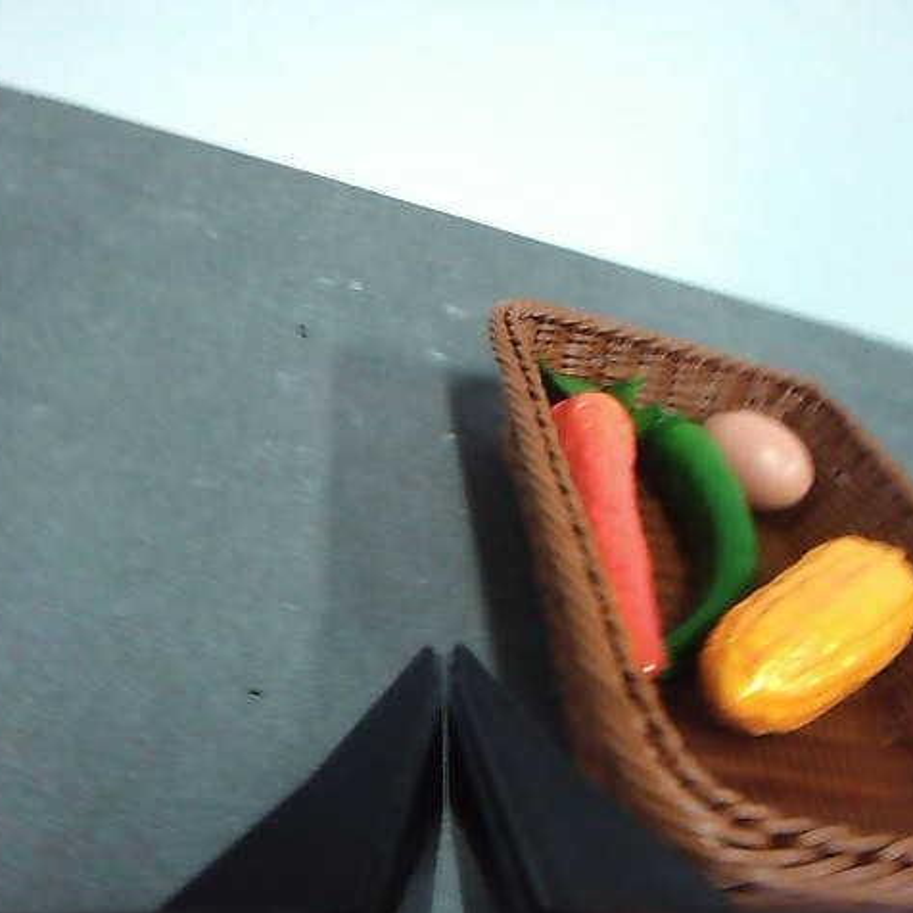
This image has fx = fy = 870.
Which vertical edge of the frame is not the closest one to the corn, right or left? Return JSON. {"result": "left"}
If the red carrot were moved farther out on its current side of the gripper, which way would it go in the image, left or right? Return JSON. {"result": "right"}
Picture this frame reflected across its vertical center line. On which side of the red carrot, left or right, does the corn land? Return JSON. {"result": "left"}
